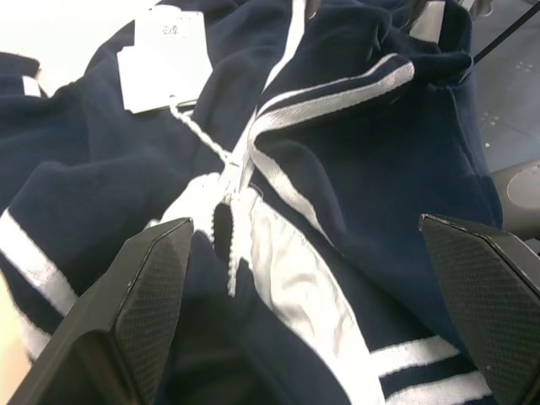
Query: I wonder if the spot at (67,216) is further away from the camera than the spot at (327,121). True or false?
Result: False.
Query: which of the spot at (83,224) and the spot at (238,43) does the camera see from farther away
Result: The spot at (238,43).
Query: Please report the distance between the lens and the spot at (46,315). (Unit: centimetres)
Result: 12.9 cm.
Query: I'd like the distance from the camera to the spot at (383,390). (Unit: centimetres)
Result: 14.0 cm.
